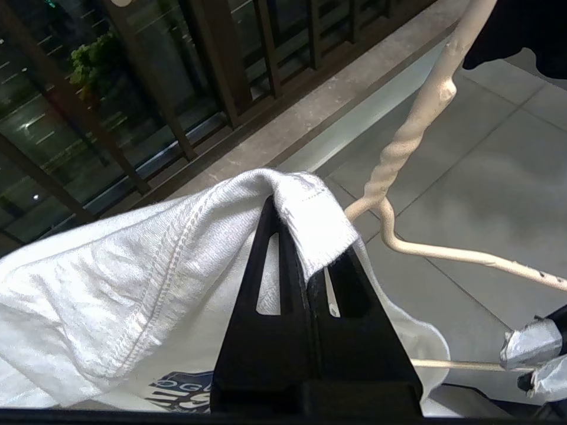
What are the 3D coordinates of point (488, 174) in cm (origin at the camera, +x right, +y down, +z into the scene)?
(58.2, -10.8, 112.4)

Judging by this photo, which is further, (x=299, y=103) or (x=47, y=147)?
(x=299, y=103)

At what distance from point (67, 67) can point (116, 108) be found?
0.403ft

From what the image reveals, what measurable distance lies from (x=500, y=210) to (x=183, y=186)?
0.84 metres

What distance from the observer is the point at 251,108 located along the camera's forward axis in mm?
937

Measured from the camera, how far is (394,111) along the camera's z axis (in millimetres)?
1224

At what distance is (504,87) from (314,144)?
68.8cm

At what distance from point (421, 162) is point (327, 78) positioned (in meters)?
0.40

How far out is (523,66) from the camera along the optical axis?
1296 mm

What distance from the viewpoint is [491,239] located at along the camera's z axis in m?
1.03

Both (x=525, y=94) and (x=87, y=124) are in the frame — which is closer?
(x=87, y=124)

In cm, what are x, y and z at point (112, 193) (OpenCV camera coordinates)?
(-38.7, -4.2, 85.2)

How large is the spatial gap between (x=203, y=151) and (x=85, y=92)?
0.29 m

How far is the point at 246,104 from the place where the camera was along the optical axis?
3.022 ft

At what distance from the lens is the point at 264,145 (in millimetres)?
942

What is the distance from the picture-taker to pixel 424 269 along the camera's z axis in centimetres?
101.9

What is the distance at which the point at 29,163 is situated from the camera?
2.175ft

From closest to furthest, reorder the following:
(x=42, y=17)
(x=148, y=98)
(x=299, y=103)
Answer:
(x=42, y=17)
(x=148, y=98)
(x=299, y=103)

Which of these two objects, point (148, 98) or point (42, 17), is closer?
point (42, 17)

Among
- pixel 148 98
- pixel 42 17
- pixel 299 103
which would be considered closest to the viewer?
pixel 42 17

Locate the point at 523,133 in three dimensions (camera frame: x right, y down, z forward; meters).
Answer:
(0.708, -0.234, 1.173)

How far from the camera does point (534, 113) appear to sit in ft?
3.93

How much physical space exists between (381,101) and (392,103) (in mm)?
68
